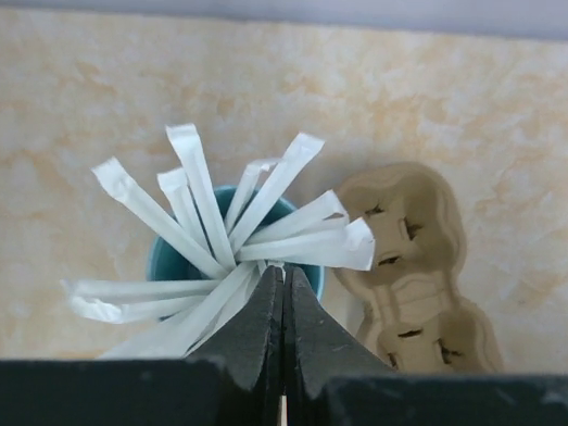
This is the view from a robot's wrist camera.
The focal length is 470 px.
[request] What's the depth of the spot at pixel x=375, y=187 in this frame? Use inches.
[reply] It's roughly 14.8 in from the lens.
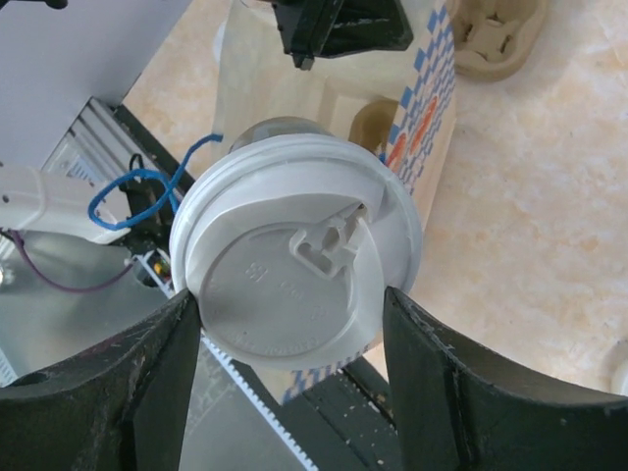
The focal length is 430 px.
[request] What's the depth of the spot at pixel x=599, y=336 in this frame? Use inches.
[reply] It's roughly 18.1 in from the lens.
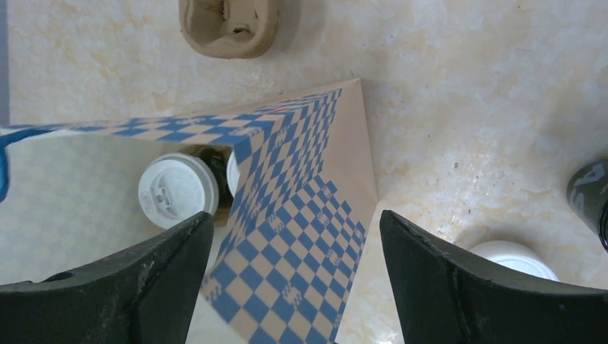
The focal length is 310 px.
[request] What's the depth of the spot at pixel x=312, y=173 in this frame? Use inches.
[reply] It's roughly 10.2 in from the lens.
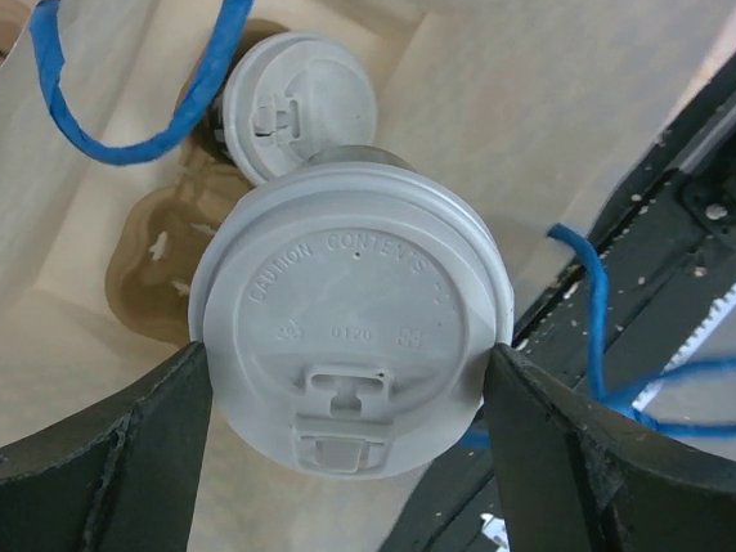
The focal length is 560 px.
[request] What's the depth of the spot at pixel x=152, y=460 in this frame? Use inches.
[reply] It's roughly 3.7 in from the lens.
